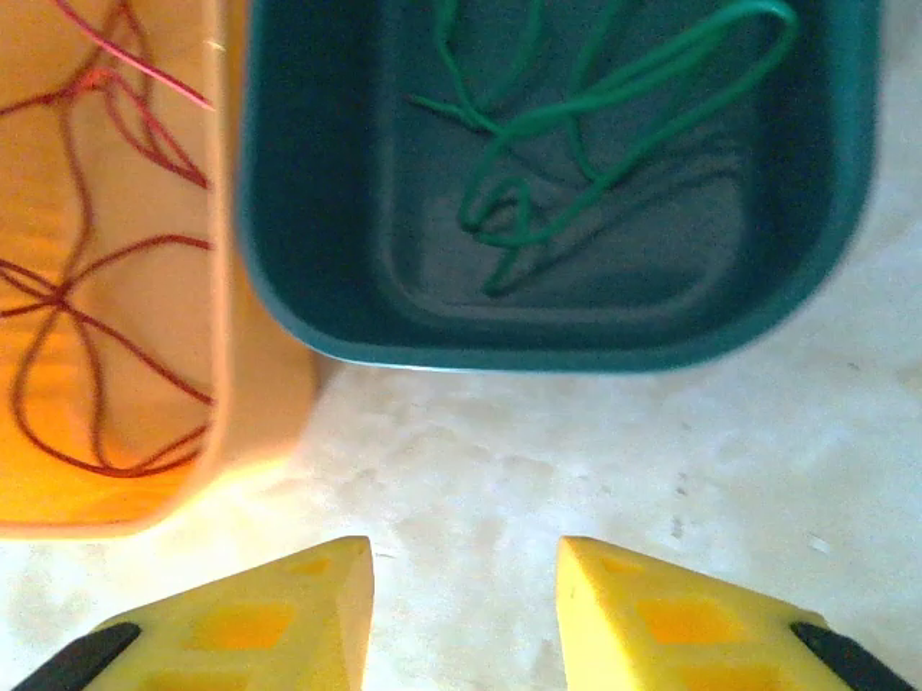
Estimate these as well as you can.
### does the tool need to go right to center on the dark teal plastic tub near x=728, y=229
Yep

### What is the remaining forward travel for the fingers to reach the dark teal plastic tub in inches? Digits only.
4.4

### From the camera's perspective on the wrist, up or down to point at the dark teal plastic tub?
up

